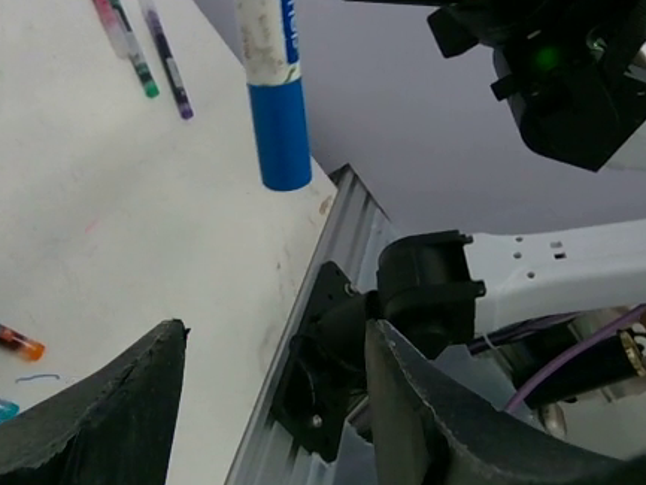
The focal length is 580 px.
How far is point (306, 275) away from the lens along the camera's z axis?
0.56 metres

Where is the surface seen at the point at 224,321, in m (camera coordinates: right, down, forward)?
(-0.074, 0.059, 0.435)

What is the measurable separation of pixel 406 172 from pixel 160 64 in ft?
1.13

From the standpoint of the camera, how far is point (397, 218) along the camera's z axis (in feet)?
2.55

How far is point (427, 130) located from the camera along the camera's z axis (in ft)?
2.31

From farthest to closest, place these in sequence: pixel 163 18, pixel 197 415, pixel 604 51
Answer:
pixel 163 18 > pixel 197 415 > pixel 604 51

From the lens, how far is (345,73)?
2.239 ft

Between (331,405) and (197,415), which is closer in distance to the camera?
(197,415)

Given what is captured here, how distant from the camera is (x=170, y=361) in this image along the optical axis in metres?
0.12

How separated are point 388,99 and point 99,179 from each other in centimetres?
39.9

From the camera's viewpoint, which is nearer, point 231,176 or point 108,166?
point 108,166

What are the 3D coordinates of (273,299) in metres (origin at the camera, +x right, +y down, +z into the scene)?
(-0.042, 0.048, 0.499)

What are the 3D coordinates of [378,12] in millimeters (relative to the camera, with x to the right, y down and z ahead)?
(61, -254, 639)

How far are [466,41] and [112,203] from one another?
0.25m

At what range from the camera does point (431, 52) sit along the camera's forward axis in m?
0.65

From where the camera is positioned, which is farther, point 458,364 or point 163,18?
point 458,364

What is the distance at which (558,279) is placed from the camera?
0.41 m

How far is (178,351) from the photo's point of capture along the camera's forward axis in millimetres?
133

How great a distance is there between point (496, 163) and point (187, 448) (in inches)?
20.13

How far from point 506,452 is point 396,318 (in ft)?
1.18

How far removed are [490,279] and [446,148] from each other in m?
0.33

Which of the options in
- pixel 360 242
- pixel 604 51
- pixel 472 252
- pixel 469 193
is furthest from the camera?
pixel 469 193

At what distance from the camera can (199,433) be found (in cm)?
36.9
